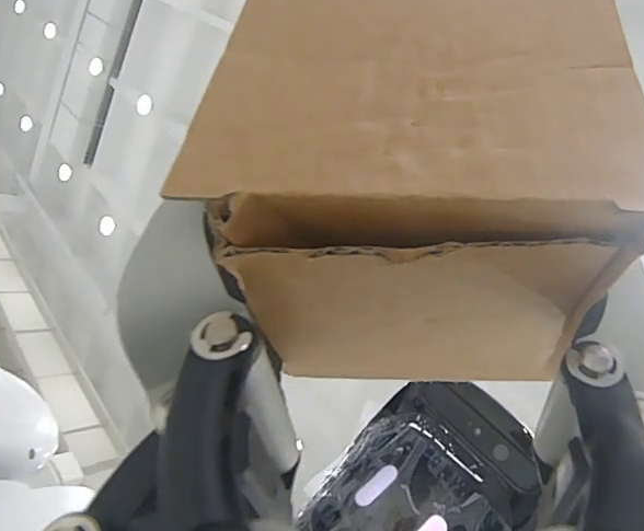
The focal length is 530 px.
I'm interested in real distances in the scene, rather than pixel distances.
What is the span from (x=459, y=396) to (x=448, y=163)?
0.36 meters

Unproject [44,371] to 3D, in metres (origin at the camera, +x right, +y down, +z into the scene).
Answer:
(-4.412, 1.686, 9.167)

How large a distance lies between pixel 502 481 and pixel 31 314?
10.25m

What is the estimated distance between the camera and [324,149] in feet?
0.28

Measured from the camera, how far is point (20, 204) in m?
9.68

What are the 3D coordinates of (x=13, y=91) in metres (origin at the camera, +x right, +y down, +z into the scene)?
(-5.395, -3.061, 9.760)

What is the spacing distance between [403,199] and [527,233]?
20 mm

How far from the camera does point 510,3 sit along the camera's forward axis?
94 mm

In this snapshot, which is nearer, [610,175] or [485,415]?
[610,175]

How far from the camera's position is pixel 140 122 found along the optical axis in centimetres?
855.0

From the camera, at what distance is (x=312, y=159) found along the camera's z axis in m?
0.08

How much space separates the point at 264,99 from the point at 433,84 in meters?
0.03

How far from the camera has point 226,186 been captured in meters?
0.08

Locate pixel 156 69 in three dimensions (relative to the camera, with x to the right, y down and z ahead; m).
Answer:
(-2.565, -3.039, 8.375)

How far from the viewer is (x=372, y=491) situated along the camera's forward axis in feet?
1.28

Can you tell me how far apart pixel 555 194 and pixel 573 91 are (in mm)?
23

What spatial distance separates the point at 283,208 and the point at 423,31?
0.04 metres

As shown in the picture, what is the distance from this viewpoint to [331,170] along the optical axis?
0.08 meters

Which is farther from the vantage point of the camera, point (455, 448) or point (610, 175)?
point (455, 448)

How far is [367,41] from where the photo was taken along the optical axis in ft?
0.31
